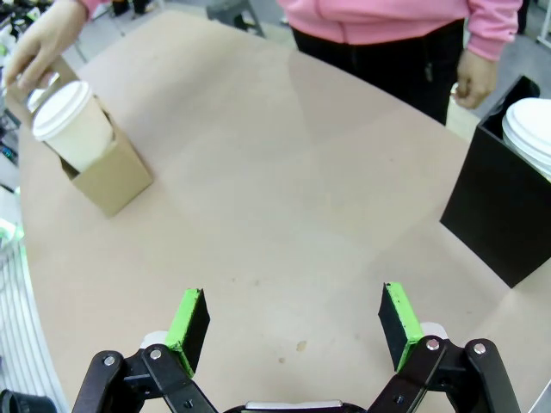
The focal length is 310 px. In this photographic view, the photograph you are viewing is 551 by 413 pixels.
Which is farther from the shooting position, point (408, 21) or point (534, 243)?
point (408, 21)

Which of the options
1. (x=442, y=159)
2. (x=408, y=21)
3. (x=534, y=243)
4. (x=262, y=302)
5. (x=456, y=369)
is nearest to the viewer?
(x=456, y=369)

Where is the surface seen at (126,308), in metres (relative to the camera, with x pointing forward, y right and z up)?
(0.334, -0.176, -0.114)

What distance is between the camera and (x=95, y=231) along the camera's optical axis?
405 mm

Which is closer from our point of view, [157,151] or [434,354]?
[434,354]

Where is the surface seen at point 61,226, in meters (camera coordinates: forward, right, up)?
(0.432, -0.350, -0.023)

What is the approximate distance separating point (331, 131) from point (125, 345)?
1.205ft

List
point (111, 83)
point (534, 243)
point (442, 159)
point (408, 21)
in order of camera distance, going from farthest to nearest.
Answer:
1. point (111, 83)
2. point (408, 21)
3. point (442, 159)
4. point (534, 243)

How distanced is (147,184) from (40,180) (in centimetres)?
32.2

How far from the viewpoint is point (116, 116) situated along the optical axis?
0.545 metres

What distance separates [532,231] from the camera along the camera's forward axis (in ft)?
0.616

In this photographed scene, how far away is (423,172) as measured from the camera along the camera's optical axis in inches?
13.32

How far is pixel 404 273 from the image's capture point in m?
0.288

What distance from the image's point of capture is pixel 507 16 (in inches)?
11.27

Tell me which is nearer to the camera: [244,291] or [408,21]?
[244,291]

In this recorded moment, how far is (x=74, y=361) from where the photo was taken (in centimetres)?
31.0

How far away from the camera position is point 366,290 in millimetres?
289

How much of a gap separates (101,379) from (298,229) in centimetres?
27.5

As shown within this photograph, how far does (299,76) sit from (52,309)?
523 millimetres

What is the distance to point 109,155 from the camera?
0.352 meters

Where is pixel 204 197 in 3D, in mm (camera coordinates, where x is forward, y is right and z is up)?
(389, -89, 19)

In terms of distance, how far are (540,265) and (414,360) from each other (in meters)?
0.213

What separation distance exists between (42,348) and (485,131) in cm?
77.9
